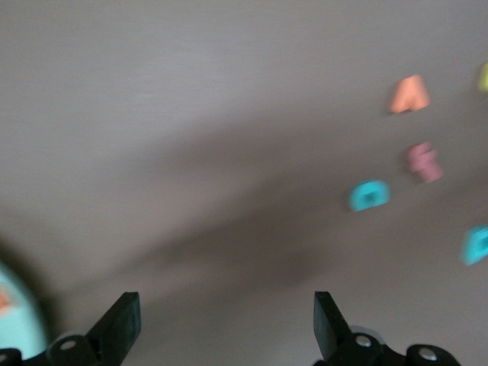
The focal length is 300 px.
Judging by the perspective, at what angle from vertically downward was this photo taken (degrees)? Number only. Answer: 14
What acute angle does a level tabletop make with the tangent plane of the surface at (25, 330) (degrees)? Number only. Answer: 33
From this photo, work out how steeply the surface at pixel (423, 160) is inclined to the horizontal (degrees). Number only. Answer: 1
